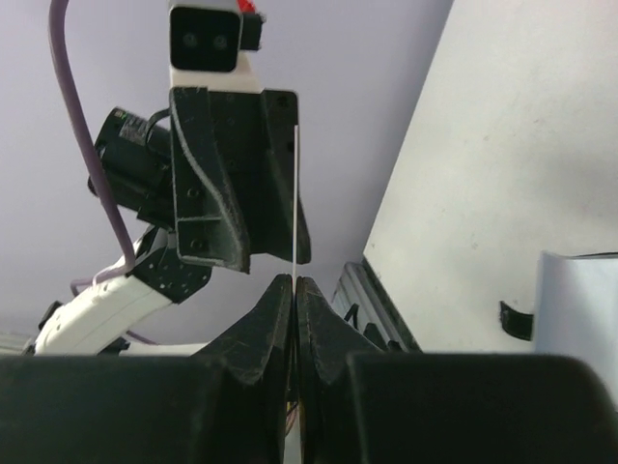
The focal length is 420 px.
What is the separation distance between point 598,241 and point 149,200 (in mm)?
332

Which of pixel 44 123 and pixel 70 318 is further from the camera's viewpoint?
pixel 44 123

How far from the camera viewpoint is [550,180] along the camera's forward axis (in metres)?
0.35

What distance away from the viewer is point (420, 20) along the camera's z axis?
0.66 m

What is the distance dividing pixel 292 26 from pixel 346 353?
2.167 feet

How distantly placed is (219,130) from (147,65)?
473mm

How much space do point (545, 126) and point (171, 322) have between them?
690 millimetres

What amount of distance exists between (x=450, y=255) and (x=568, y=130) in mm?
178

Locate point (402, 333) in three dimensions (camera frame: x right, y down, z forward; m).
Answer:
(0.119, 0.129, 0.540)

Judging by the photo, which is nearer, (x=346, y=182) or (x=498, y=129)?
(x=498, y=129)

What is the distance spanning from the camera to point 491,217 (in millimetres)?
418

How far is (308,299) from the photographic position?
113mm

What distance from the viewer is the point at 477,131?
1.564 ft

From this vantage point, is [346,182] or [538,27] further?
[346,182]

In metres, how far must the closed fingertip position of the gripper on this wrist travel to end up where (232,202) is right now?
0.06

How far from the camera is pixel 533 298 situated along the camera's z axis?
1.118 feet

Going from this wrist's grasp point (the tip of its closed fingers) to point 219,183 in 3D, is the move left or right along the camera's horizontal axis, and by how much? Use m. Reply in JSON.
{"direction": "left", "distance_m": 0.038}

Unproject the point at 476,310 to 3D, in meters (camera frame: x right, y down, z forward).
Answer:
(0.162, 0.076, 0.406)

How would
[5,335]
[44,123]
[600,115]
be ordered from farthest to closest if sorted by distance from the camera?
1. [5,335]
2. [44,123]
3. [600,115]

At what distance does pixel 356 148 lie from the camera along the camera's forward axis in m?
0.72

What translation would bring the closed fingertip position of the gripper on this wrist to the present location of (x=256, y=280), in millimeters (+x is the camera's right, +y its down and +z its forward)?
(-94, 74, 640)

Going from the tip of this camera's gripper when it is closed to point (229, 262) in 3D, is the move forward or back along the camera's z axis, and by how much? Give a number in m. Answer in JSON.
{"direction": "forward", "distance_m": 0.049}

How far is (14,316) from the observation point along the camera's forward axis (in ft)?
2.40

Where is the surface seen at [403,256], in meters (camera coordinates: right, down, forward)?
(0.132, 0.034, 0.591)

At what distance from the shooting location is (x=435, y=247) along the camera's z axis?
50.9 centimetres

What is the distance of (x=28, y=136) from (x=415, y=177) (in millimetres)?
586

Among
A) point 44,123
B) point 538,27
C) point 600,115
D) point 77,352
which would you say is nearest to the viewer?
point 600,115
